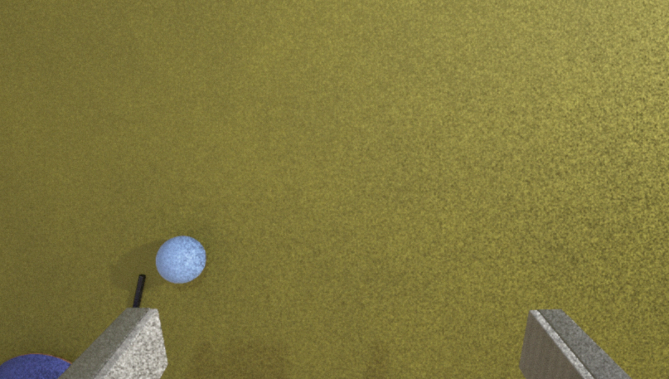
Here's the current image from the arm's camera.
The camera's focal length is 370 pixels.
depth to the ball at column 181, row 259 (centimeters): 19.0
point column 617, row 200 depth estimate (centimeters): 22.1
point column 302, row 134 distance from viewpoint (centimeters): 20.3
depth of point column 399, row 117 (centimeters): 20.3
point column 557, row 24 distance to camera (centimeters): 19.6
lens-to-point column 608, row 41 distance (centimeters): 19.9
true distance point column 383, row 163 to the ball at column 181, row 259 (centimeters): 12.1
